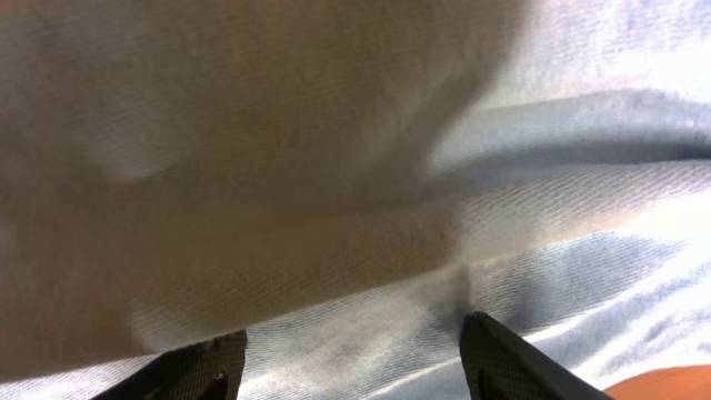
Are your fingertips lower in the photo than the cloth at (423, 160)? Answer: Yes.
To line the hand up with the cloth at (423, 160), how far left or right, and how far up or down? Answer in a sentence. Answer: Relative to where the gripper currently aims, the cloth lies 0.015m right and 0.047m up.
